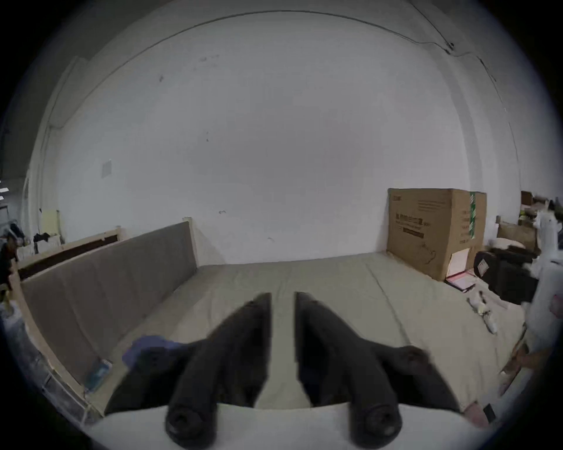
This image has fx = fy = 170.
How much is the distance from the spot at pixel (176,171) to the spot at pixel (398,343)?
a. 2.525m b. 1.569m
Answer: b
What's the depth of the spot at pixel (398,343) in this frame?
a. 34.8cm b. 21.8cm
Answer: a
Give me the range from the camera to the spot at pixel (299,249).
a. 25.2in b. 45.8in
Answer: b
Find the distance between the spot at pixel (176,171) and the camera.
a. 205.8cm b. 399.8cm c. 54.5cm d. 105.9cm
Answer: d
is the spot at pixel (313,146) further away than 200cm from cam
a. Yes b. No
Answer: b
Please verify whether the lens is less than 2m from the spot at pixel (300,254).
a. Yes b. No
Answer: a
